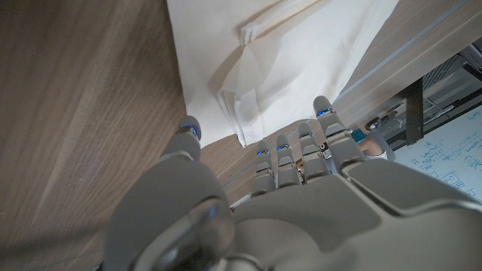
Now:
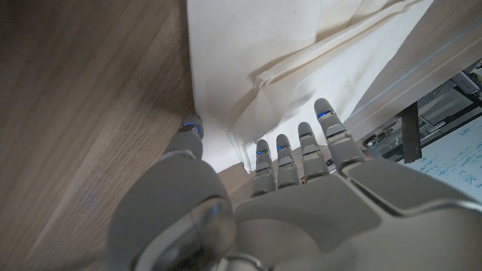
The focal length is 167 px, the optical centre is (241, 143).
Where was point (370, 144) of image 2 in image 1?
[372, 126]
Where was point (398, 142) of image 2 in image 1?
[402, 127]
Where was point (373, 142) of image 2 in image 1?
[375, 125]
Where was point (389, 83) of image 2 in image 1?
[390, 53]
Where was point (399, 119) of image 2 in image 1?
[404, 100]
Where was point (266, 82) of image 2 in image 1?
[252, 36]
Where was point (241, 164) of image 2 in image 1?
[235, 136]
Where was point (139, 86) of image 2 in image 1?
[119, 34]
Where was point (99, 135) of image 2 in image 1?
[85, 90]
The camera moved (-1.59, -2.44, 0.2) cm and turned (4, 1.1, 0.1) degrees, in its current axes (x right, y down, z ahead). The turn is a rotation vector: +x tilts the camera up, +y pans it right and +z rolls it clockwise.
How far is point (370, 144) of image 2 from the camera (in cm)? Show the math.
Match in image 1: (372, 126)
Lens distortion: small
Without the rotation = (372, 126) rotated by (-4, -1.1, -0.1) degrees = (366, 138)
Parallax in y = 138 - 144 = -6 px, too small to triangulate
Depth by eye ≈ 90.2 cm
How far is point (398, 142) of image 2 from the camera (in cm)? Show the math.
Match in image 1: (402, 127)
Lens distortion: small
Without the rotation = (402, 127) rotated by (-4, -1.1, -0.1) degrees = (395, 139)
Parallax in x = 395 - 398 = -3 px, too small to triangulate
Depth by eye ≈ 160.1 cm
